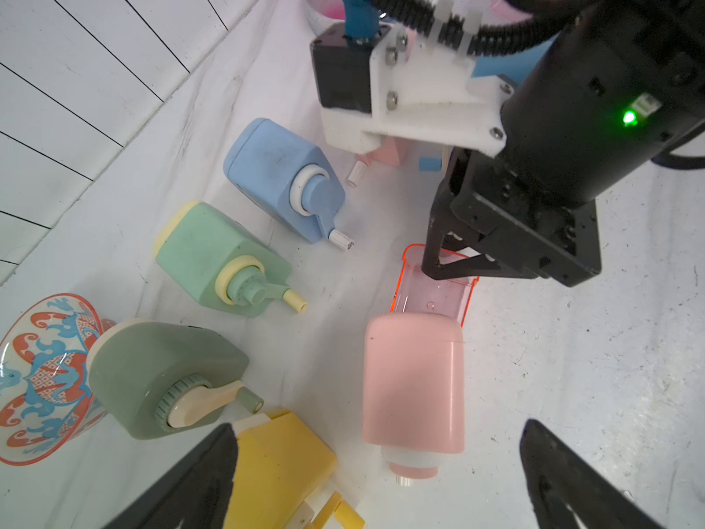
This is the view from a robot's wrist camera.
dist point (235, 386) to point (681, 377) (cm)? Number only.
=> 29.9
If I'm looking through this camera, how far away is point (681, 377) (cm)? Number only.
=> 17.7
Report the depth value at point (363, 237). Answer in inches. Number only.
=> 10.1
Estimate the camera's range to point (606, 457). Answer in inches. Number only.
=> 7.0
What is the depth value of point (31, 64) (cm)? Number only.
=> 31.1
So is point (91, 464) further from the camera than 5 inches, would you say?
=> Yes
